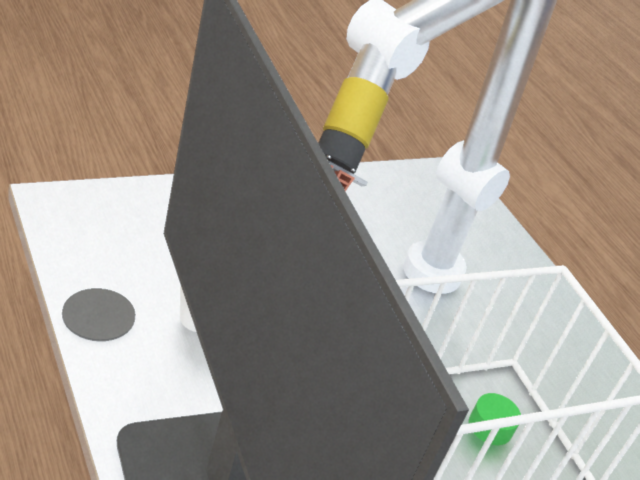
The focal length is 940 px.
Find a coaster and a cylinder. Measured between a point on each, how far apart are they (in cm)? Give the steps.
Coaster: pixel (98, 314), depth ≈ 122.5 cm
Cylinder: pixel (492, 411), depth ≈ 122.1 cm
Offset in the image plane ≈ 52.6 cm
Depth offset = 122.5 - 122.1 = 0.4 cm
Distance = √(offset in the image plane² + depth offset²) = √(52.6² + 0.4²) = 52.6 cm
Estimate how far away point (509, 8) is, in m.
1.16
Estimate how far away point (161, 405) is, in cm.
114.1
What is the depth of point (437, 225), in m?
1.39
